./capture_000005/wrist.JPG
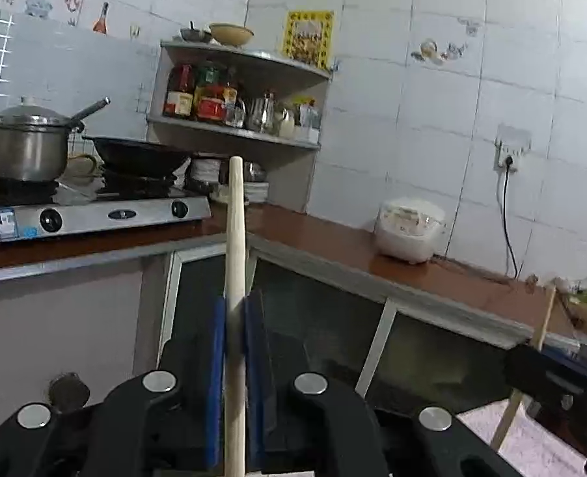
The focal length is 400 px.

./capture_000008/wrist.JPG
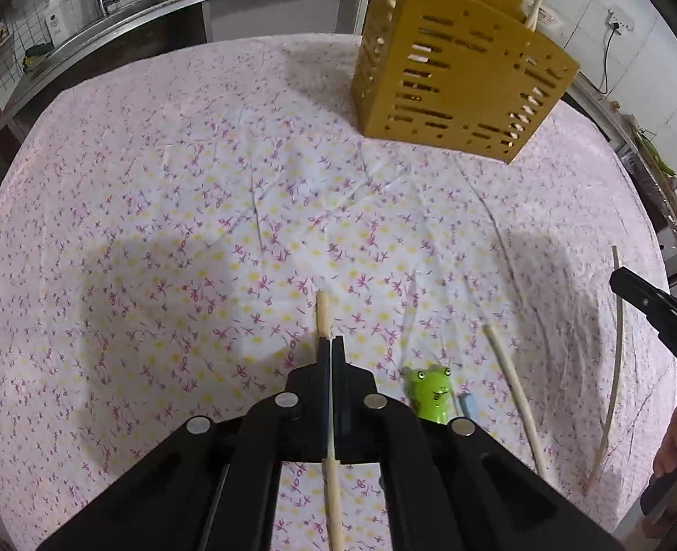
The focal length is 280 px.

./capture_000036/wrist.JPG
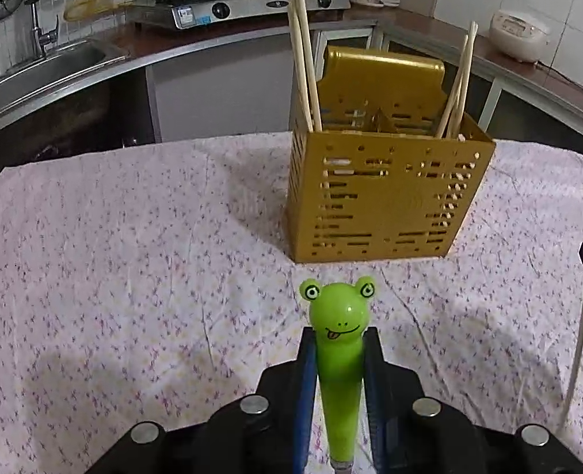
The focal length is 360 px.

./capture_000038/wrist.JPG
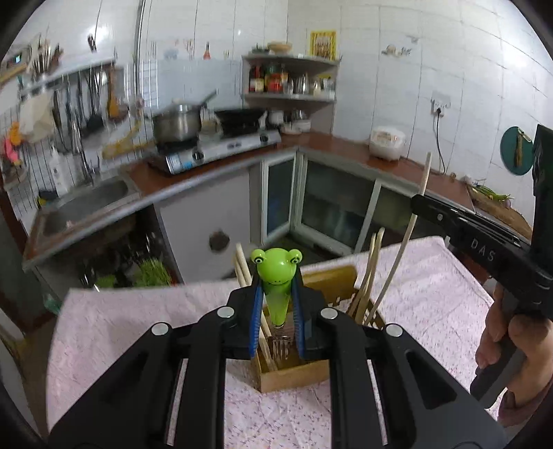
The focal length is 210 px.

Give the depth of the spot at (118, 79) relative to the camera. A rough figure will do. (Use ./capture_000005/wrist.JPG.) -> Somewhere near 1.3 m.
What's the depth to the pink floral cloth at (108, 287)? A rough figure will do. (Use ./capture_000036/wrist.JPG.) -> 0.3 m or so.
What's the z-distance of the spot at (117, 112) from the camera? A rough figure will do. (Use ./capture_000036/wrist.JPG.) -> Around 0.9 m.
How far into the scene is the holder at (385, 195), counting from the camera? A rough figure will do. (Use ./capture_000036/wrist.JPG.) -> I'd say 0.3 m.
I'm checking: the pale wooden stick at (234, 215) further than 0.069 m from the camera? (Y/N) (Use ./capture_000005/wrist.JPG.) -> Y
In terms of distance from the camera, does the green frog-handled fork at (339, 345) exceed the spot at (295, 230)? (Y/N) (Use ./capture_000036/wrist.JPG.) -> N
